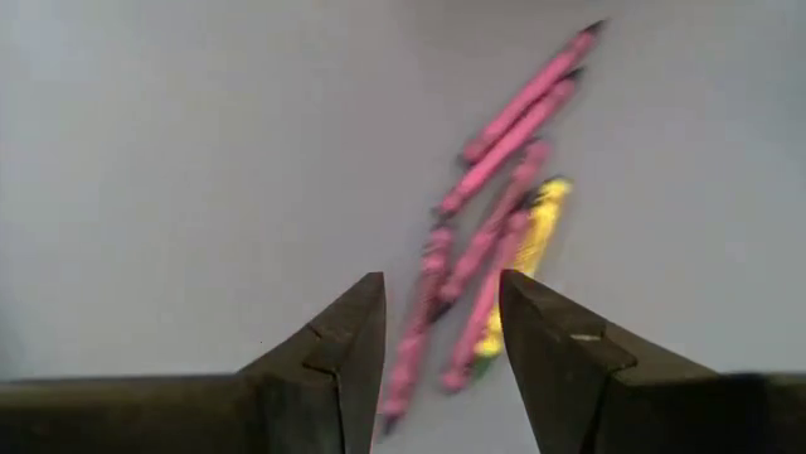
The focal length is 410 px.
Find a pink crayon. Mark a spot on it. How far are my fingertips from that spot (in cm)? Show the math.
Where the fingertips would meet: pixel (442, 295), depth ≈ 10.9 cm
Pink crayon: pixel (563, 88), depth ≈ 18.0 cm
Ahead = object depth - fingertip depth = 18.0 - 10.9 = 7.1 cm
Right of the fingertips ≈ 6.1 cm
Down from the fingertips ≈ -7.9 cm
Straight-line distance = sqrt(ahead^2 + right^2 + down^2) = sqrt(7.1^2 + 6.1^2 + (-7.9)^2) = 12.2 cm
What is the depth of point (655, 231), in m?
0.174
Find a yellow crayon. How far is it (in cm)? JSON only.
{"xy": [556, 188], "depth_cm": 17.3}
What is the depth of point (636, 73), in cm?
18.5
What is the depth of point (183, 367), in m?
0.180
